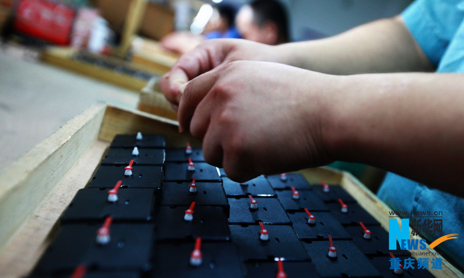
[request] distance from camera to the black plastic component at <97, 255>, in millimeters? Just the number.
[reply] 187
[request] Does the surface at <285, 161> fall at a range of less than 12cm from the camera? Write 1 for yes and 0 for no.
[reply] 0
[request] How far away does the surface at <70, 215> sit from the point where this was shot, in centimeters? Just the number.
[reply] 20.6
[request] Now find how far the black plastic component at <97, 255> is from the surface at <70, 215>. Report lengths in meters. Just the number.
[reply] 0.033
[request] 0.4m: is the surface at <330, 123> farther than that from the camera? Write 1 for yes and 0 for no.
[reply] 0
